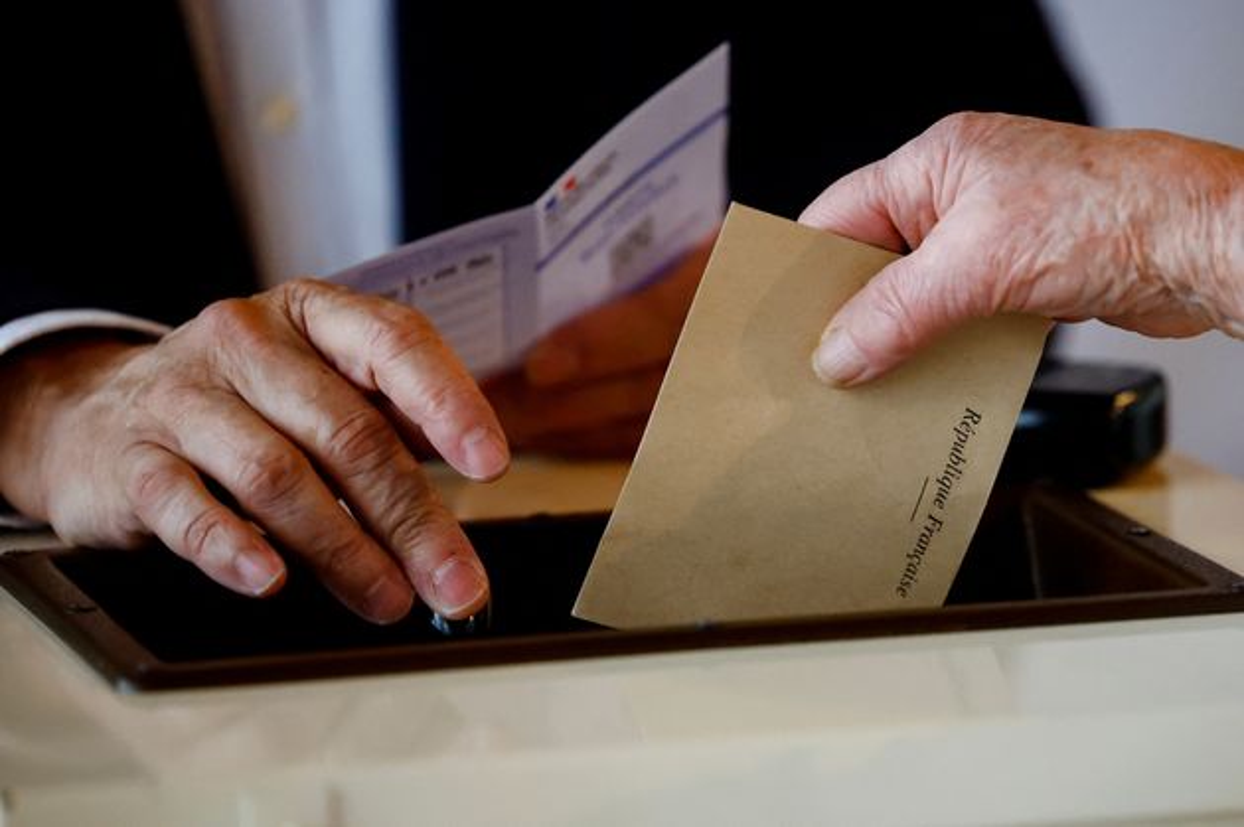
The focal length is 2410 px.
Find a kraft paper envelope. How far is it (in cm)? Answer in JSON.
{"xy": [804, 451], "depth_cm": 59.4}
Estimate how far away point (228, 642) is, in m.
0.64
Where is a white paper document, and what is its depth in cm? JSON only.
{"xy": [573, 229], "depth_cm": 74.2}
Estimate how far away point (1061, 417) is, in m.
0.74
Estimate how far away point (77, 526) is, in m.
0.67
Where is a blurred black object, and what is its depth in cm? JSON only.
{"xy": [1087, 423], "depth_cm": 74.1}
